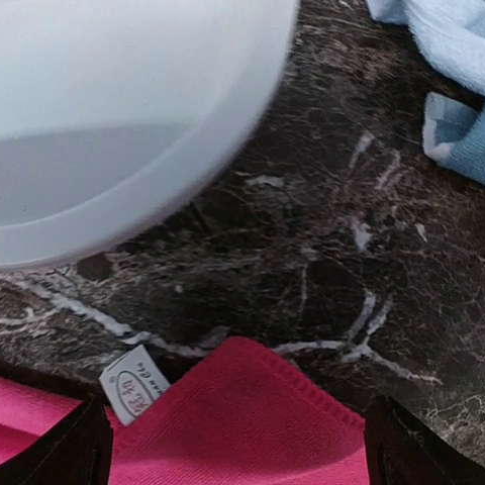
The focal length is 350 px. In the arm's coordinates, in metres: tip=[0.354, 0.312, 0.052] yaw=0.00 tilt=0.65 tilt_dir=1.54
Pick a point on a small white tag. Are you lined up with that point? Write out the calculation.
Small white tag: at (132, 383)
Where the gripper would land if lowered straight down: (237, 402)
Error right in the image: about -0.041 m
Error up in the image: about 0.003 m
Image right, in the arm's axes = (cos(yaw), sin(yaw)) = (cos(0.00), sin(0.00)) = (1.000, 0.000)
Image up, in the arm's axes = (-sin(yaw), cos(yaw)) = (0.000, 1.000)
Move = error right * image right + error up * image up = -0.041 * (1.000, 0.000) + 0.003 * (0.000, 1.000) = (-0.041, 0.003) m
Target = tip + move = (0.354, 0.312) + (-0.041, 0.003) = (0.313, 0.315) m
Distance to move = sqrt((-0.041)^2 + 0.003^2) = 0.041 m
Lined up (within 0.02 m)? 0.041 >= 0.02, so no
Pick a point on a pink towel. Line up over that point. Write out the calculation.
Pink towel: at (245, 419)
Where the gripper would land if lowered straight down: (237, 402)
Error right in the image: about 0.003 m
Error up in the image: about -0.006 m
Image right, in the arm's axes = (cos(yaw), sin(yaw)) = (cos(0.00), sin(0.00)) = (1.000, 0.000)
Image up, in the arm's axes = (-sin(yaw), cos(yaw)) = (0.000, 1.000)
Move = error right * image right + error up * image up = 0.003 * (1.000, 0.000) + (-0.006) * (0.000, 1.000) = (0.003, -0.006) m
Target = tip + move = (0.354, 0.312) + (0.003, -0.006) = (0.357, 0.306) m
Distance to move = sqrt(0.003^2 + (-0.006)^2) = 0.007 m
Lined up before moving (within 0.02 m)? 0.007 < 0.02, so yes
